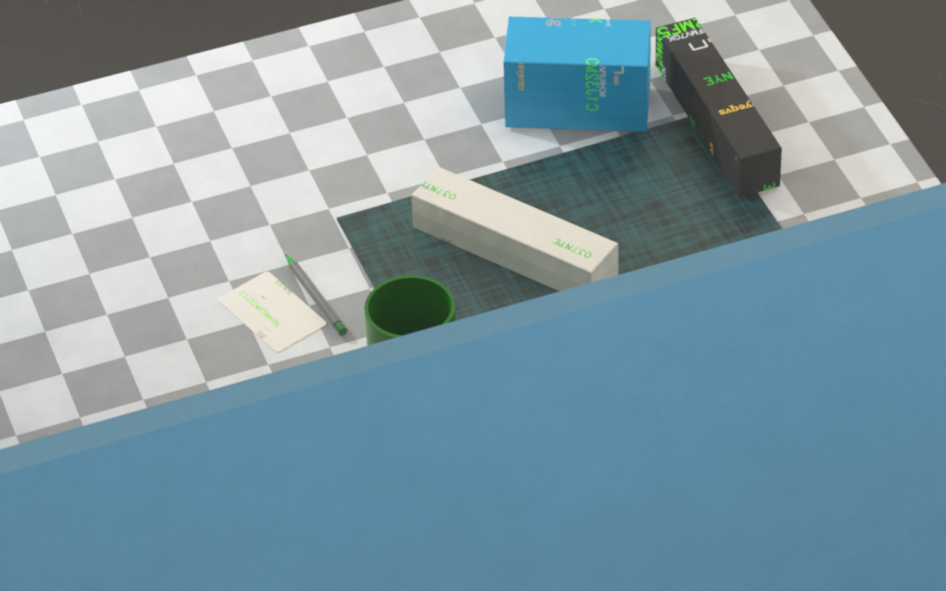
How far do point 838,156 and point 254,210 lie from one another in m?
0.520

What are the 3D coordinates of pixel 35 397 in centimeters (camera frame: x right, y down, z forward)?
(-36.5, 8.5, 282.6)

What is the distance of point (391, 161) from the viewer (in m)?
3.026

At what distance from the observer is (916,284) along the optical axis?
7.203ft

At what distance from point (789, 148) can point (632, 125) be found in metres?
0.142

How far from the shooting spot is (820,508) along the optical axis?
2314 millimetres

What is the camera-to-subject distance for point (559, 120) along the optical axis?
3039mm

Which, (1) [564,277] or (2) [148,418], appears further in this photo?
(1) [564,277]

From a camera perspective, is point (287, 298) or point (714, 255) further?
point (287, 298)

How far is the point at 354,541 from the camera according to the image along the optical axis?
216.4cm

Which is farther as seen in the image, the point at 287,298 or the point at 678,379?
the point at 287,298

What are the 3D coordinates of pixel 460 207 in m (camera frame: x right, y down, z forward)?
(-0.011, -0.075, 2.917)

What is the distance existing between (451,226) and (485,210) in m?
0.034

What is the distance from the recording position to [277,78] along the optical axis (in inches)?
122.54

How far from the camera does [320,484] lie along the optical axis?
2.117 metres

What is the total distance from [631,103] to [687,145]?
64mm

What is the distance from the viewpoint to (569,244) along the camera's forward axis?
288.0cm
